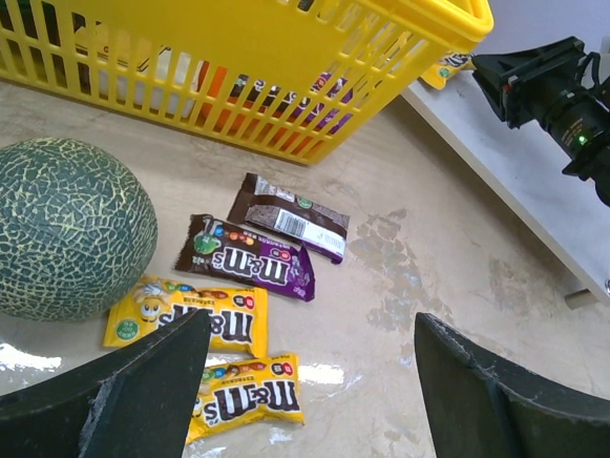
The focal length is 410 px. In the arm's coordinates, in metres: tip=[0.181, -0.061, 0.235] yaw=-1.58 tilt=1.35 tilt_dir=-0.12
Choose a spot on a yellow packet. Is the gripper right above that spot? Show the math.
Yellow packet: at (240, 393)
Going straight down, the gripper lands at: (192, 402)
Offset right in the image ~ 0.031 m
Offset up in the image ~ 0.005 m
Image right, in the arm's axes = (cos(yaw), sin(yaw)) = (cos(-1.58), sin(-1.58)) = (-0.009, -1.000)
Image up, in the arm's axes = (-sin(yaw), cos(yaw)) = (1.000, -0.009)
Move = offset right * image right + offset up * image up = 0.031 * (-0.009, -1.000) + 0.005 * (1.000, -0.009) = (0.005, -0.031) m
New position = tip + move = (0.181, -0.061) + (0.005, -0.031) = (0.186, -0.092) m
Distance to move = sqrt(0.005**2 + (-0.031)**2) = 0.031 m
Lined up (within 0.02 m)? 0.031 >= 0.02, so no
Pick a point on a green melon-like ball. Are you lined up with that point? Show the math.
Green melon-like ball: at (72, 217)
Going straight down, the gripper lands at: (192, 402)
Offset right in the image ~ -0.100 m
Offset up in the image ~ 0.076 m
Image right, in the arm's axes = (cos(yaw), sin(yaw)) = (cos(-1.58), sin(-1.58)) = (-0.009, -1.000)
Image up, in the arm's axes = (-sin(yaw), cos(yaw)) = (1.000, -0.009)
Move = offset right * image right + offset up * image up = -0.100 * (-0.009, -1.000) + 0.076 * (1.000, -0.009) = (0.077, 0.099) m
New position = tip + move = (0.181, -0.061) + (0.077, 0.099) = (0.258, 0.038) m
Distance to move = sqrt(0.077**2 + 0.099**2) = 0.125 m
Lined up (within 0.02 m)? 0.125 >= 0.02, so no
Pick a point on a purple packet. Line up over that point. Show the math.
Purple packet: at (219, 249)
Going straight down, the gripper lands at: (192, 402)
Offset right in the image ~ 0.001 m
Offset up in the image ~ 0.130 m
Image right, in the arm's axes = (cos(yaw), sin(yaw)) = (cos(-1.58), sin(-1.58)) = (-0.009, -1.000)
Image up, in the arm's axes = (-sin(yaw), cos(yaw)) = (1.000, -0.009)
Move = offset right * image right + offset up * image up = 0.001 * (-0.009, -1.000) + 0.130 * (1.000, -0.009) = (0.130, -0.002) m
New position = tip + move = (0.181, -0.061) + (0.130, -0.002) = (0.311, -0.063) m
Distance to move = sqrt(0.130**2 + (-0.002)**2) = 0.130 m
Lined up to begin with (within 0.02 m)? 0.130 >= 0.02, so no
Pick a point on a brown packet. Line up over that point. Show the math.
Brown packet: at (261, 205)
Going straight down, the gripper lands at: (192, 402)
Offset right in the image ~ 0.036 m
Offset up in the image ~ 0.191 m
Image right, in the arm's axes = (cos(yaw), sin(yaw)) = (cos(-1.58), sin(-1.58)) = (-0.009, -1.000)
Image up, in the arm's axes = (-sin(yaw), cos(yaw)) = (1.000, -0.009)
Move = offset right * image right + offset up * image up = 0.036 * (-0.009, -1.000) + 0.191 * (1.000, -0.009) = (0.191, -0.038) m
New position = tip + move = (0.181, -0.061) + (0.191, -0.038) = (0.372, -0.099) m
Distance to move = sqrt(0.191**2 + (-0.038)**2) = 0.195 m
Lined up to begin with (within 0.02 m)? 0.195 >= 0.02, so no
